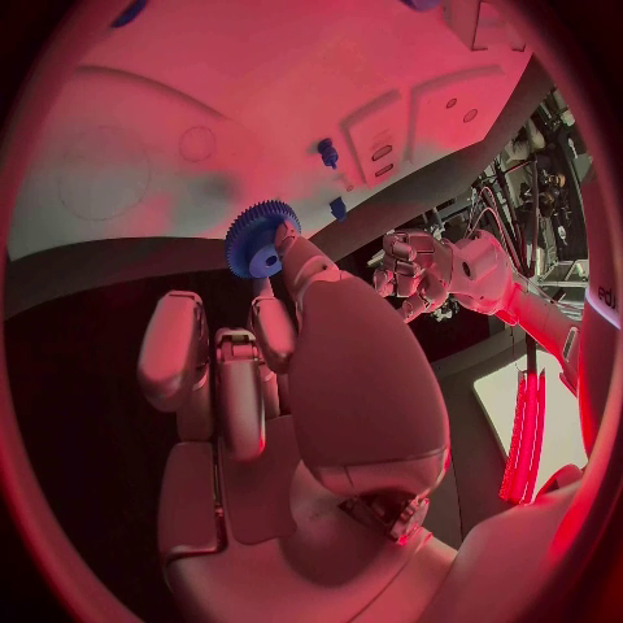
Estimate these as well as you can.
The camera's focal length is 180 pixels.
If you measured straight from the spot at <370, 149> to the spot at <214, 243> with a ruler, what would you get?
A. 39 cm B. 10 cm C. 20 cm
C. 20 cm
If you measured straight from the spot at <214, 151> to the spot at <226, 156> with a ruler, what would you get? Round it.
1 cm.
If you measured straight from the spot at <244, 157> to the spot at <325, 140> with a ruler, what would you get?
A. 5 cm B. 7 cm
B. 7 cm
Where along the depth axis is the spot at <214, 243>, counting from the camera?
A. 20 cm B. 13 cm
A. 20 cm
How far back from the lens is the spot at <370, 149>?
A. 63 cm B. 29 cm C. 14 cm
C. 14 cm
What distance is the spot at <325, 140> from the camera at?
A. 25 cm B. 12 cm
B. 12 cm
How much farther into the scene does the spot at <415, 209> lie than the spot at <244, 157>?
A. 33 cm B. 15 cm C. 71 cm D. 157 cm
A. 33 cm
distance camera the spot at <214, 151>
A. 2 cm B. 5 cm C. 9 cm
C. 9 cm
